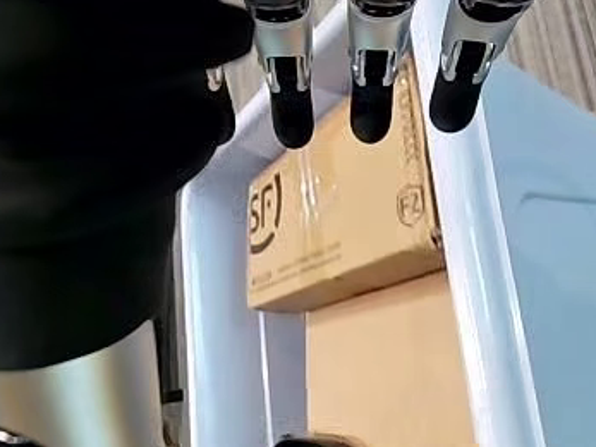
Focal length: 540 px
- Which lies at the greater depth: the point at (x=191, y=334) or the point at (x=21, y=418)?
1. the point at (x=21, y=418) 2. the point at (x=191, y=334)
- 2.
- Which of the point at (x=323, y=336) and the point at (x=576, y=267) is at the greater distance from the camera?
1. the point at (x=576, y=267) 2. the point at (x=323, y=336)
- 2.
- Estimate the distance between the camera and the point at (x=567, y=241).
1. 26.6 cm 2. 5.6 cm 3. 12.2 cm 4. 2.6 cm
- 1.
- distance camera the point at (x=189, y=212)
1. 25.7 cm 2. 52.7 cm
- 2.
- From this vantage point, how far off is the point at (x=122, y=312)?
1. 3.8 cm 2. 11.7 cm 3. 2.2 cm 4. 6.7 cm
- 4.
